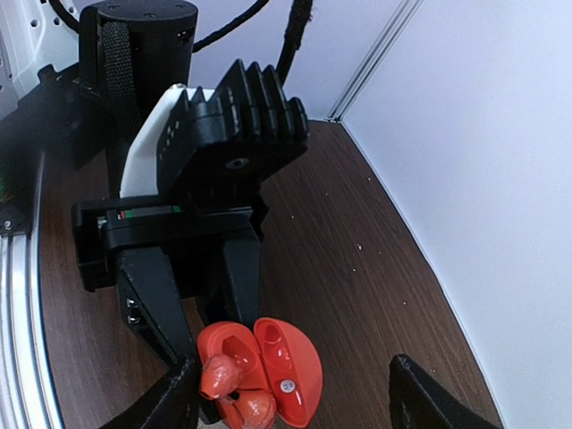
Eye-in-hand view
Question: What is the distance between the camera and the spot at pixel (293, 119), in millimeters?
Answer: 79

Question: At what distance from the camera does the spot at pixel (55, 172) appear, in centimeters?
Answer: 38.1

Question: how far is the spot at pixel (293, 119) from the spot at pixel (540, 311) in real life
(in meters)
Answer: 0.640

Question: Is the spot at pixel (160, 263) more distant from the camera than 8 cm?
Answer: yep

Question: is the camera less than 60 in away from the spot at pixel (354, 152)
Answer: yep

